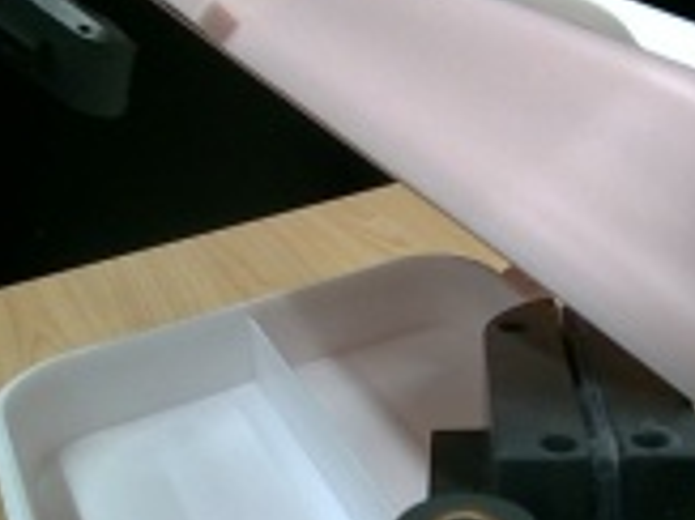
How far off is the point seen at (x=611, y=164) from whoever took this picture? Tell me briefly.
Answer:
Roughly 8.6 centimetres.
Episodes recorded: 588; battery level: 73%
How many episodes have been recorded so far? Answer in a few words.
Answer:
588 episodes
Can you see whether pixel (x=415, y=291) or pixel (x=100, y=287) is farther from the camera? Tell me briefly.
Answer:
The farther one is pixel (x=100, y=287).
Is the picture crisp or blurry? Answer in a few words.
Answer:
Rather soft and blurry.
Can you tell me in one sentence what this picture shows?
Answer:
A close-up view of a white divided container on a light wooden surface, with a black gripper at the lower right and a large pale pinkish object slanting across the upper right.
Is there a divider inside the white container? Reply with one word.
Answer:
Yes
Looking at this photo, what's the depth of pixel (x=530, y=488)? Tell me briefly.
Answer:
I'd estimate 7.6 centimetres.
